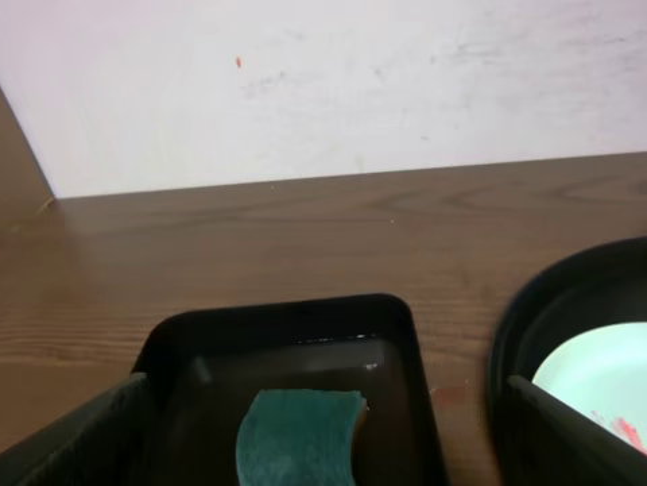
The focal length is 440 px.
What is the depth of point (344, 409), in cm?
25.4
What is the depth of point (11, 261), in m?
0.542
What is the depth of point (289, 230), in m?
0.506
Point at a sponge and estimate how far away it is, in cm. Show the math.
Pixel: (301, 423)
Edges: (237, 438), (352, 438)
Size in the image = 352 - 237 = 115 px
Physical size ≈ 6.5 cm
Depth = focal length × physical size / size in the image = 440 × 6.5 / 115 = 24.9 cm
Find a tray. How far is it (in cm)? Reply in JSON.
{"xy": [615, 284], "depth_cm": 34.9}
